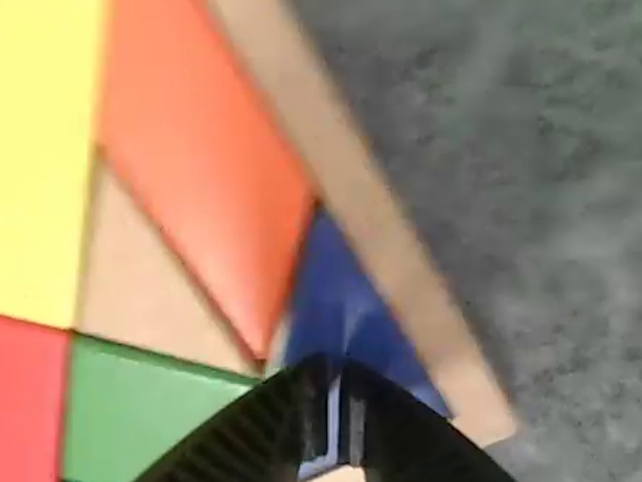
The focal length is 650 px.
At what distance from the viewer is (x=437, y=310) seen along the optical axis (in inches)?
4.44

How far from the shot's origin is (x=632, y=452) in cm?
12.9

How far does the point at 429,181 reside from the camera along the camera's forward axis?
0.373 ft

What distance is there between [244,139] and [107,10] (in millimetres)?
26

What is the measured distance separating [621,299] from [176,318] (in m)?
0.081

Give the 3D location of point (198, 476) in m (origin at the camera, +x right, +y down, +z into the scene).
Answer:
(-0.018, 0.034, 0.094)

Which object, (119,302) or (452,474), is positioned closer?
(452,474)

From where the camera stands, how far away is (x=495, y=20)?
102mm

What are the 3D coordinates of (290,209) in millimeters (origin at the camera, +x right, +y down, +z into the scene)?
(-5, -5, 108)

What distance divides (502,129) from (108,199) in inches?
2.60

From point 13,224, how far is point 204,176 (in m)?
0.034

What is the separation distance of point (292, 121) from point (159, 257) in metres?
0.033

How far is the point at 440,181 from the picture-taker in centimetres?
11.3

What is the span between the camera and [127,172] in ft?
0.356

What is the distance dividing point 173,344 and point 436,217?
53 mm

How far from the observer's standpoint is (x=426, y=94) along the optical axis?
10.8cm

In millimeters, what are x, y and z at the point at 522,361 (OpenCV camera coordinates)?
(40, 24, 125)

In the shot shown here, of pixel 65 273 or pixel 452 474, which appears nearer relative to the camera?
pixel 452 474

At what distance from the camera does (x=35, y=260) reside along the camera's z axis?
11.7 cm

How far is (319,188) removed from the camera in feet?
0.349
